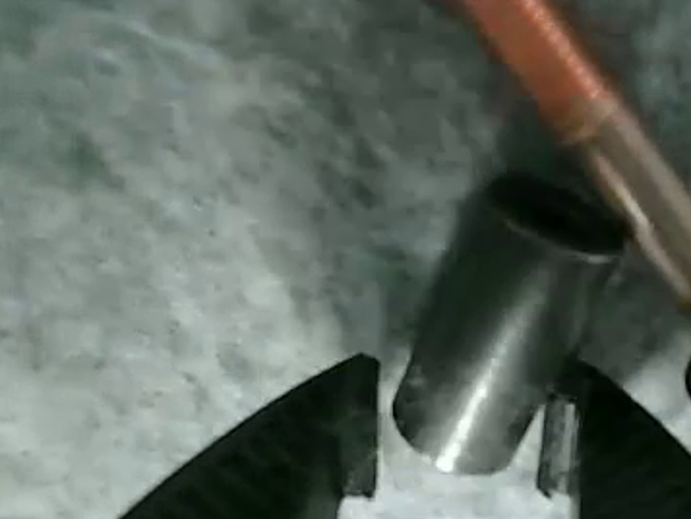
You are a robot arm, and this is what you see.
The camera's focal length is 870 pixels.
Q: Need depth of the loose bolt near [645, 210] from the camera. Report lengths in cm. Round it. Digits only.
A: 10
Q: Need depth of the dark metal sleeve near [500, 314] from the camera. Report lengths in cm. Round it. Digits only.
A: 10
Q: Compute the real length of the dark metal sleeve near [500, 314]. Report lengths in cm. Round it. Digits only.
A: 4
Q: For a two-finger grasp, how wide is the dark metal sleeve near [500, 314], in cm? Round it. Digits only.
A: 2
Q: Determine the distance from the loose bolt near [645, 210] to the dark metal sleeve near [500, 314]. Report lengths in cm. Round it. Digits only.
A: 2
